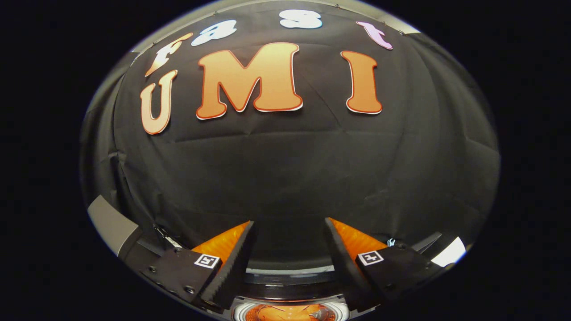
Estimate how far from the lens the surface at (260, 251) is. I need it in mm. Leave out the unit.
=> 622
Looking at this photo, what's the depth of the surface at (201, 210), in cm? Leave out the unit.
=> 54.3
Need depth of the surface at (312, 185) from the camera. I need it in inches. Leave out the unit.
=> 20.0
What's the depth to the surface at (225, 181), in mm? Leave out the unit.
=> 498
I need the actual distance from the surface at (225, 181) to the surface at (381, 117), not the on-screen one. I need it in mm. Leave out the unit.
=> 639
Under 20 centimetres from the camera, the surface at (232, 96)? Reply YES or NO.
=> NO
